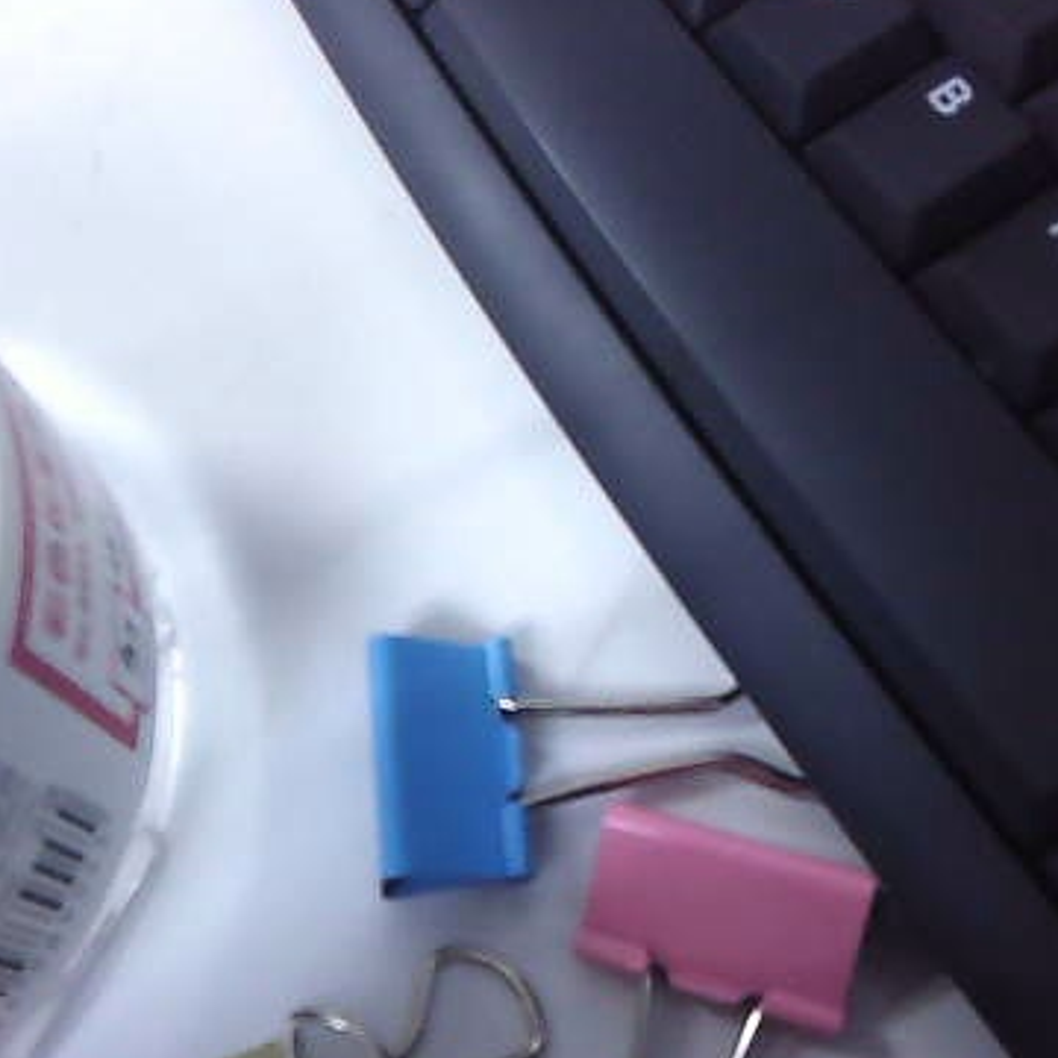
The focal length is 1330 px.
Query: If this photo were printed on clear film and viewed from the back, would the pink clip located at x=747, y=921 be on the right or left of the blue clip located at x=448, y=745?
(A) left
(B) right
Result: (A)
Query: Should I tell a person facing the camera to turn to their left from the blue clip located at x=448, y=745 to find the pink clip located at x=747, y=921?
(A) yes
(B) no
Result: (A)
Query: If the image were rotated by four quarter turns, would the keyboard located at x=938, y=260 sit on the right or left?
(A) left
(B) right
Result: (B)
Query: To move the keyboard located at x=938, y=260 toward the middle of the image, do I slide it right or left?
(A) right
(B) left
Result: (B)
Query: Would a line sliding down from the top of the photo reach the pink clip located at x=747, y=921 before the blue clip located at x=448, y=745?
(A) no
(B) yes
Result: (A)
